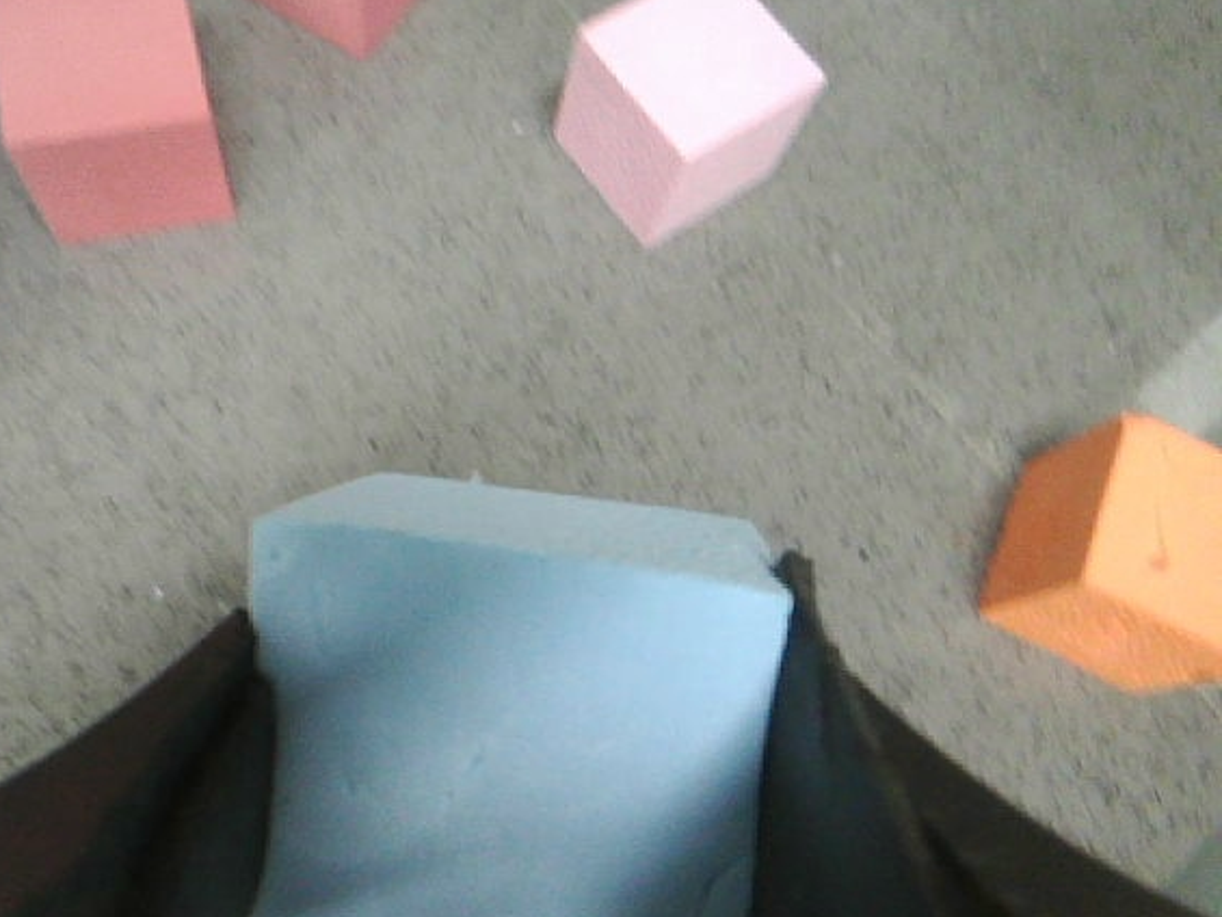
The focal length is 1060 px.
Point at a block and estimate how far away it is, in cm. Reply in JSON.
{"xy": [1104, 574], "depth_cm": 31.0}
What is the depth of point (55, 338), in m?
0.36
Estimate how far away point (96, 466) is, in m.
0.35
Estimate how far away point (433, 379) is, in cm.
37.2
